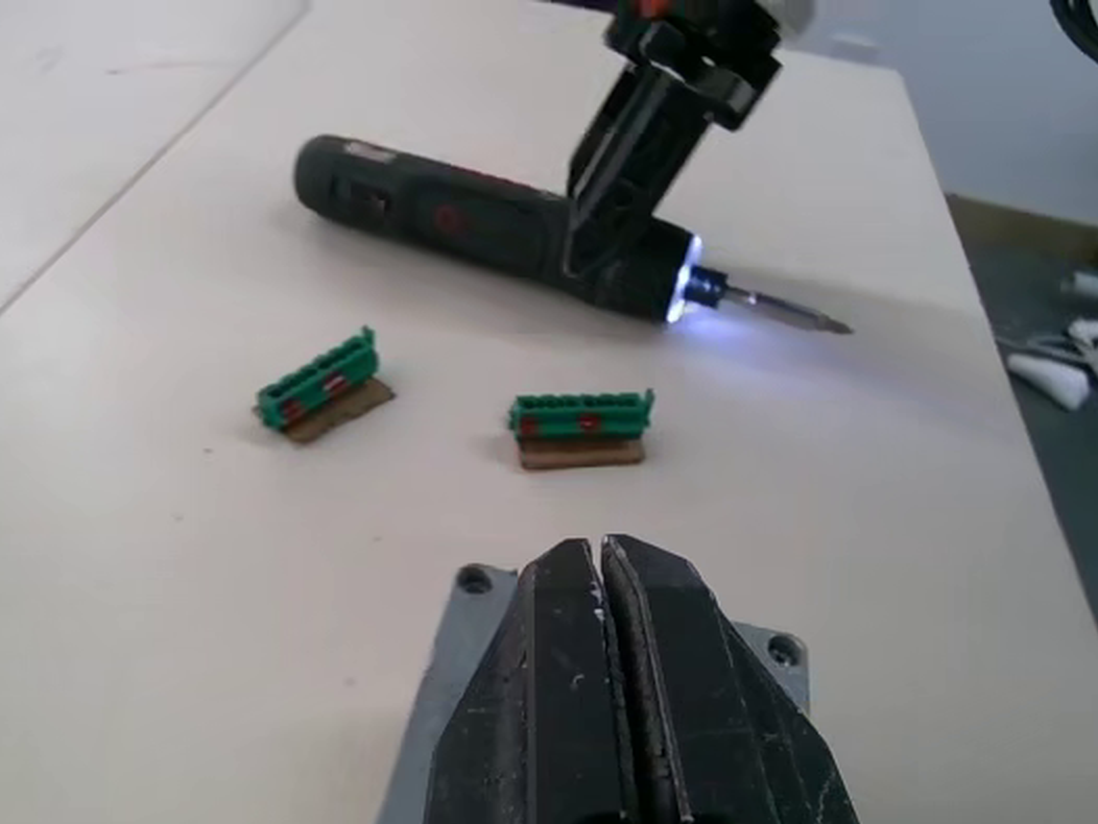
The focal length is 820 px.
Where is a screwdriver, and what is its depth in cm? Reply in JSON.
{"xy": [487, 220], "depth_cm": 30.4}
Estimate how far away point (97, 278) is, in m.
0.296
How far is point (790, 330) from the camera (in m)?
0.315
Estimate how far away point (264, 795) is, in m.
0.176
